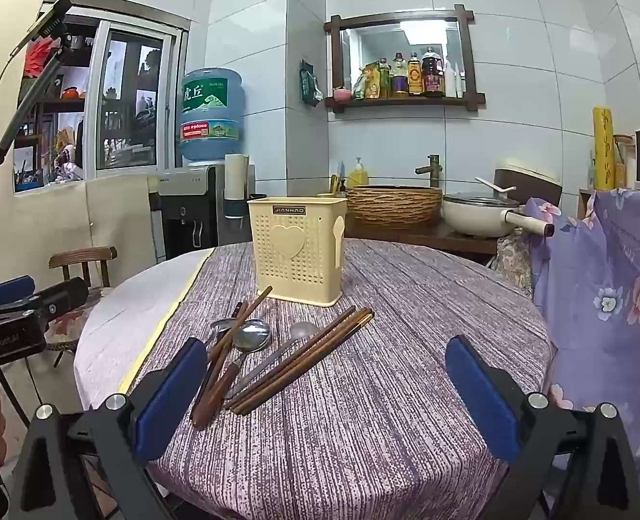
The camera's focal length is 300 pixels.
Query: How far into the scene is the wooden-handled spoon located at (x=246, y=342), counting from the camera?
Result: 31.8 cm
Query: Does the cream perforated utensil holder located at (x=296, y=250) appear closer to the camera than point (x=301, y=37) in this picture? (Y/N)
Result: Y
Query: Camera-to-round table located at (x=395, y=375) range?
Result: 27.0 cm
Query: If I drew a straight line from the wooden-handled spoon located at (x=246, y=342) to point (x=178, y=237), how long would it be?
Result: 97.6 cm
